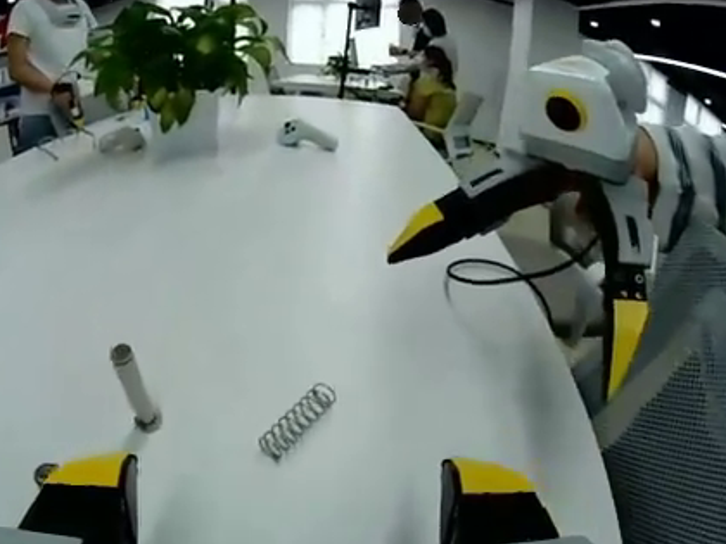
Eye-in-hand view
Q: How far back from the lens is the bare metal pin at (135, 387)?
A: 150 millimetres.
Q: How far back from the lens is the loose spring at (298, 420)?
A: 194 millimetres.
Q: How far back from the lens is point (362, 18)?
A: 2341 millimetres.
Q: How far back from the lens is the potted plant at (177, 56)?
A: 488 millimetres.
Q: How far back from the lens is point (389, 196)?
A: 531 millimetres.
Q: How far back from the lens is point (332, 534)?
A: 140 millimetres.
